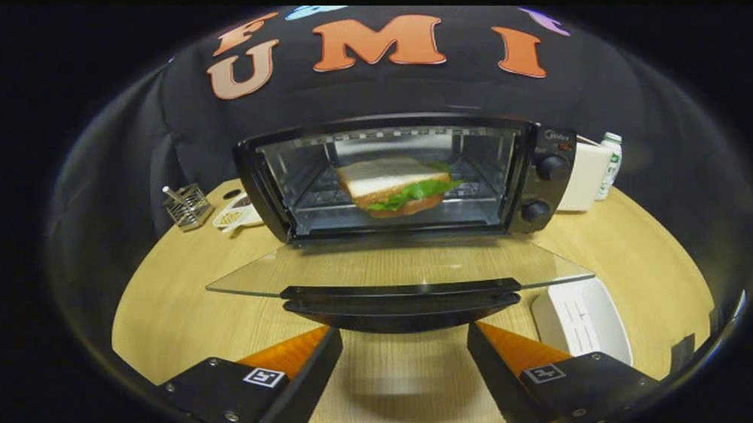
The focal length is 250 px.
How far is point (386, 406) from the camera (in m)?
0.163
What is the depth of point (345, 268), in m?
0.292
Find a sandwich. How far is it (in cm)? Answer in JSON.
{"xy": [395, 187], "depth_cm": 26.2}
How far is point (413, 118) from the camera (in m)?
0.204
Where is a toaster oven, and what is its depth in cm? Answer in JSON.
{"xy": [505, 157], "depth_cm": 24.9}
